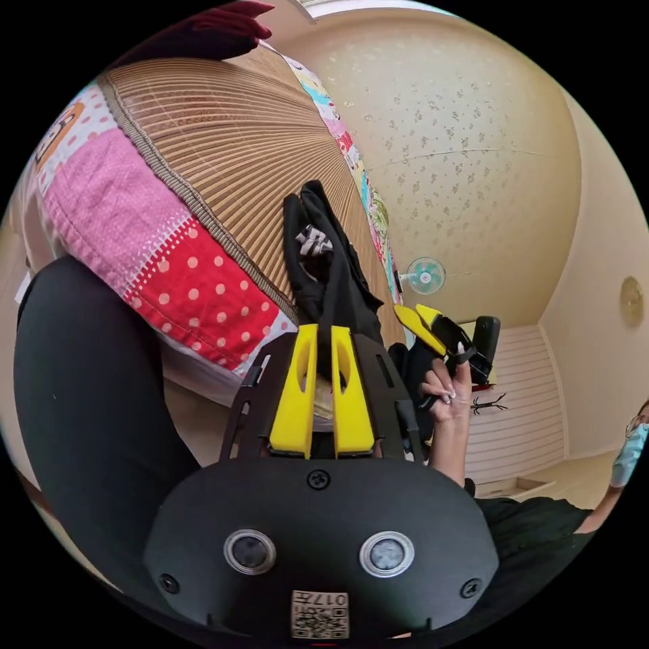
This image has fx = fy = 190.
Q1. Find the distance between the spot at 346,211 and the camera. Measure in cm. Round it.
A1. 49cm

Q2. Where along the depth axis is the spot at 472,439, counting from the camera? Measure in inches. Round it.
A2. 69in

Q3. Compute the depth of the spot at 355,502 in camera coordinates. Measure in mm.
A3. 40mm

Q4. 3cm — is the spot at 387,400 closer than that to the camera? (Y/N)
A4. N

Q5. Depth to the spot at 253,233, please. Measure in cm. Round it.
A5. 15cm

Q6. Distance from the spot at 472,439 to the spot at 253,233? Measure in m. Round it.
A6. 2.83m

